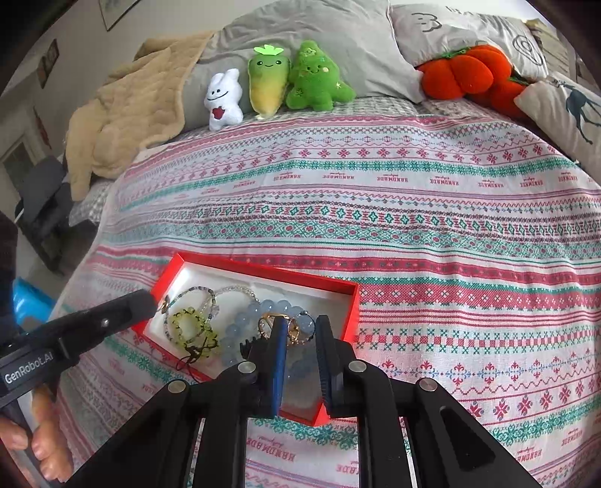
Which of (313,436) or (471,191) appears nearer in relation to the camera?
(313,436)

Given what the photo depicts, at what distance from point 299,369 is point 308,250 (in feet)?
0.398

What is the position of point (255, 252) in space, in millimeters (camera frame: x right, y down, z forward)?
(-49, -12, 245)

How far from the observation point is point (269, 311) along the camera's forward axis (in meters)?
0.160

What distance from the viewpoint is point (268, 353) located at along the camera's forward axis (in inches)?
3.54

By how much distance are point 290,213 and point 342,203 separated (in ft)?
0.203

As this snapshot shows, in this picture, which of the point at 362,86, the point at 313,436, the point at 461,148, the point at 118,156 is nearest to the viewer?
the point at 313,436

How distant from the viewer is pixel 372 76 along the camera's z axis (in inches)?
17.56

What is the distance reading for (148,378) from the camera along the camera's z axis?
0.188m

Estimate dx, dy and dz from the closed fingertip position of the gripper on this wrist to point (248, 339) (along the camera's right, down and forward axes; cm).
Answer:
(-3.9, 1.6, 2.5)

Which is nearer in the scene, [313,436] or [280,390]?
[280,390]

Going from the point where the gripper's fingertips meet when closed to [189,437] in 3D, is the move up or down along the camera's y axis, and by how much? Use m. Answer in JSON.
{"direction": "down", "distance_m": 0.018}

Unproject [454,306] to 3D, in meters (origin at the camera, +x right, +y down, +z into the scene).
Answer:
(0.126, 0.035, 0.160)

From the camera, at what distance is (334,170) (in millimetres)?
295

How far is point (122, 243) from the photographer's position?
35.1 centimetres

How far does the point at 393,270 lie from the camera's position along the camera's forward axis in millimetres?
196

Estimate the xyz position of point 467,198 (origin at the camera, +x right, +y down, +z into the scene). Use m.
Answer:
(0.207, -0.082, 0.226)

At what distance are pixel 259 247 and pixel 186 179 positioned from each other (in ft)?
0.897

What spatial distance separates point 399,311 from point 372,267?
47 millimetres

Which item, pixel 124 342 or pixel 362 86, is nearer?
pixel 124 342

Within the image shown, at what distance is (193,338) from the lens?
164 millimetres

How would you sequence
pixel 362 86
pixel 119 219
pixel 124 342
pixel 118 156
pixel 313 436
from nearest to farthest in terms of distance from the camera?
pixel 313 436, pixel 124 342, pixel 119 219, pixel 362 86, pixel 118 156

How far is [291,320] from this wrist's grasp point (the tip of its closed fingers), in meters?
0.025

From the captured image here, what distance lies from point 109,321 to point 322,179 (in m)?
0.277

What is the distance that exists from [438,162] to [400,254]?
0.168 metres

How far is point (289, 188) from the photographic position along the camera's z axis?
29.4 cm

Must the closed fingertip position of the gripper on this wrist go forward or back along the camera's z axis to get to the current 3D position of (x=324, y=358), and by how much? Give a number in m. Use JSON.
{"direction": "back", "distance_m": 0.044}
